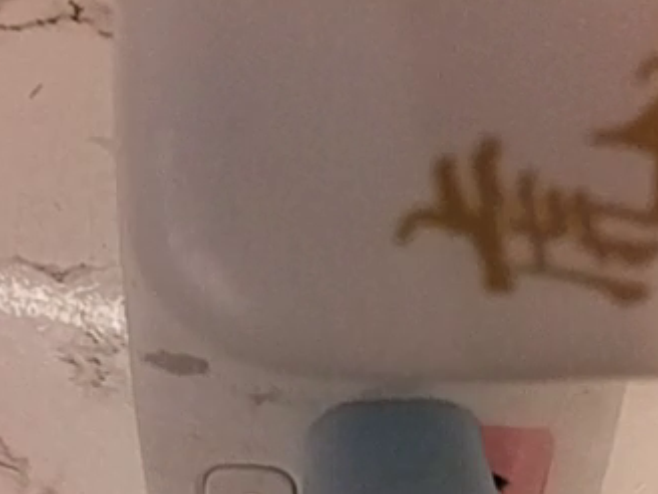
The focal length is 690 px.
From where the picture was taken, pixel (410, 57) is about 10.8 cm away.
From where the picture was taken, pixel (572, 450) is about 13.0 cm away.
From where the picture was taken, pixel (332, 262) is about 11.7 cm away.
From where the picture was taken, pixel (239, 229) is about 11.6 cm away.
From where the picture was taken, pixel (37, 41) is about 11.6 cm away.
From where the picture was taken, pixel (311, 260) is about 11.7 cm away.
